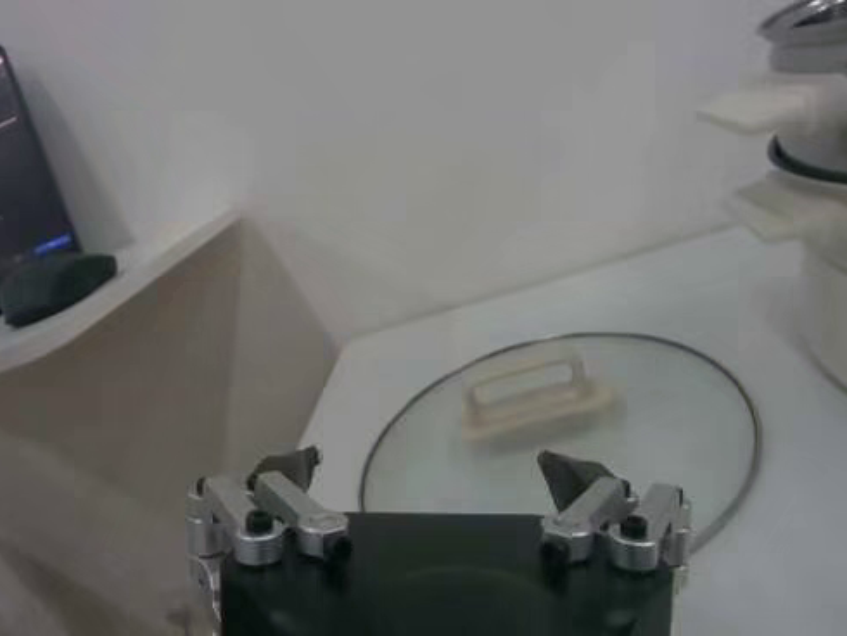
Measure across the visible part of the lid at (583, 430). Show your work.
Real size ≈ 27.2 cm
Edge pixels: (402, 411), (757, 449)
Size in the image = √((757 − 402)² + (449 − 411)²) = 357 px
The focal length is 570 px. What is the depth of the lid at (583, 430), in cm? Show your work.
Depth = focal length × real size / size in the image = 570 × 27.2 / 357 = 43.4 cm
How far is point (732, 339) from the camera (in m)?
0.439
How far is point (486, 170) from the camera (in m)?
0.617
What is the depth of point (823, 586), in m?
0.258
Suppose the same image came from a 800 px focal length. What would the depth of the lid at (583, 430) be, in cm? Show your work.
Depth = focal length × real size / size in the image = 800 × 27.2 / 357 = 61.0 cm
